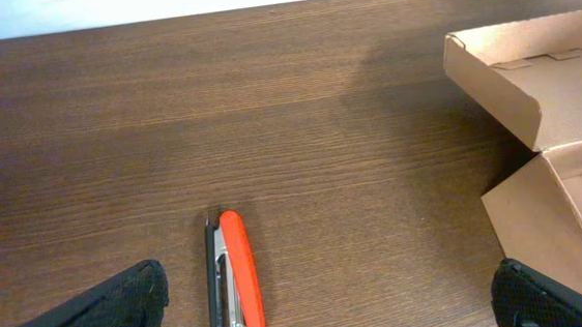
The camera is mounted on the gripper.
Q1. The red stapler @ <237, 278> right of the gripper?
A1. no

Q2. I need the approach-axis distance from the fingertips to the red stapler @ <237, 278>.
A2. 12.9 centimeters

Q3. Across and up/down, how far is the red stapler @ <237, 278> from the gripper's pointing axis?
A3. left 7.6 centimeters and down 13.6 centimeters

